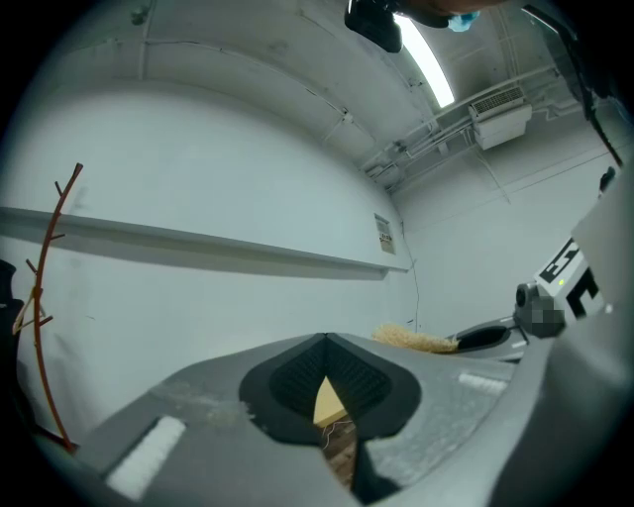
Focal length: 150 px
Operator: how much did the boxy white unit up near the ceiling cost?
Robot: i can't tell its price from a photo.
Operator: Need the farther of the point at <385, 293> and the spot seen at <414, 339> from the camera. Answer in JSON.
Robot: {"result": "point at <385, 293>"}
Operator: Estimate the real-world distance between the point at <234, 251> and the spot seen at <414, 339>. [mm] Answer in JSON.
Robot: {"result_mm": 994}
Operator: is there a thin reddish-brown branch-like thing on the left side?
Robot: yes, a thin reddish-brown branch-like thing stands against the wall on the left.
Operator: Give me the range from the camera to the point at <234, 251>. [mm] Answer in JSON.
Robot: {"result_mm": 876}
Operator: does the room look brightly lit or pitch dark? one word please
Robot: bright
